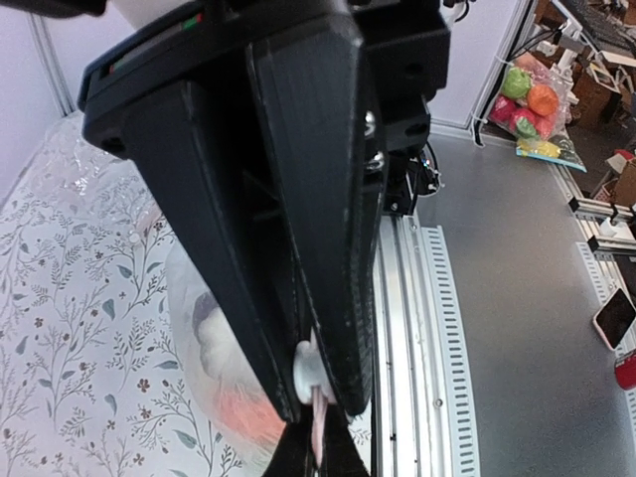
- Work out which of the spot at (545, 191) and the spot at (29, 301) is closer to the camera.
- That would be the spot at (29, 301).
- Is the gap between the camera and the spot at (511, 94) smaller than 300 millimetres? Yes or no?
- no
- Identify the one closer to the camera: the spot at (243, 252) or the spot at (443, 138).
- The spot at (243, 252) is the nearer one.
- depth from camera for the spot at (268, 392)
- The camera is 70 millimetres from the spot at (268, 392).
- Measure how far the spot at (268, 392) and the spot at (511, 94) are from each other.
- My estimate is 834 millimetres.
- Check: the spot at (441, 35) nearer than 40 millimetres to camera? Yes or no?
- no
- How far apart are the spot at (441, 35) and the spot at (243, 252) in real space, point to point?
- That's roughly 68 millimetres.
